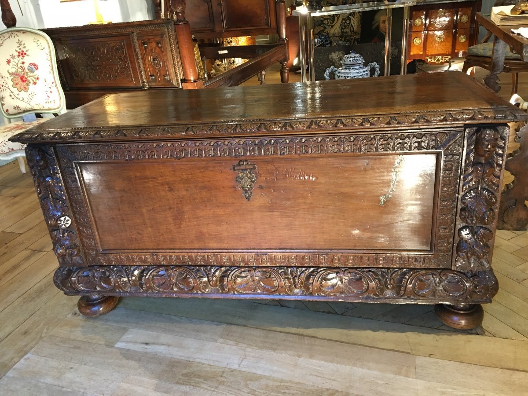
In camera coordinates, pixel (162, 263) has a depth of 1.89 metres.
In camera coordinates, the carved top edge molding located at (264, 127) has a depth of 1.61 metres.
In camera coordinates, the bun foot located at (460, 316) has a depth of 1.79 metres.
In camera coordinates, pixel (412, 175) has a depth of 1.64 metres.
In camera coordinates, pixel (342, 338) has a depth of 1.83 metres.
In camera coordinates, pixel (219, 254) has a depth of 1.84 metres.
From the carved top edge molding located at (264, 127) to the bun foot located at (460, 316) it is 0.84 metres.
